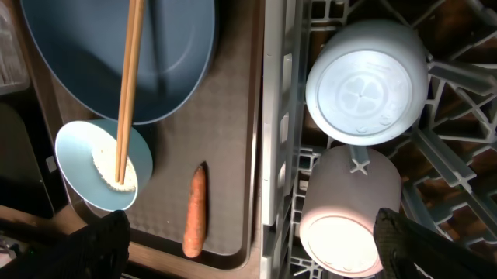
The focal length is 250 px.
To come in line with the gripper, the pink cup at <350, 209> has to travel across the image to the left.
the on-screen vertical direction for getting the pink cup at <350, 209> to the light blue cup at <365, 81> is up
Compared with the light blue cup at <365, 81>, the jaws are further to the left in the image.
